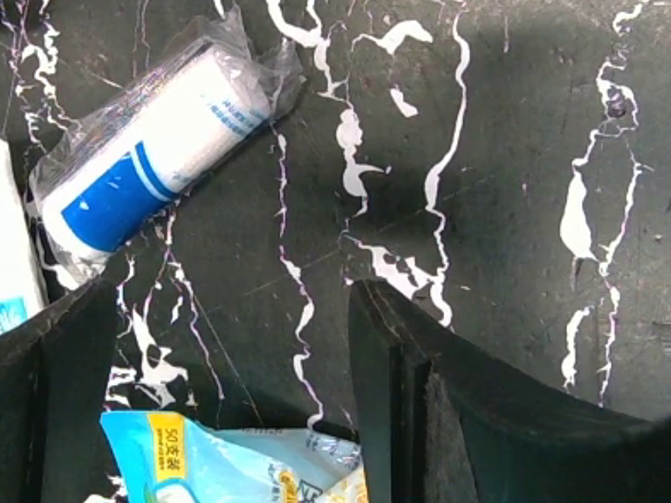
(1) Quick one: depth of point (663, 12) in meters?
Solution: 0.192 meters
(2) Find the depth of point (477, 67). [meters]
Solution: 0.205 meters
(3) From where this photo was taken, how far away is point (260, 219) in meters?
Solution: 0.233 meters
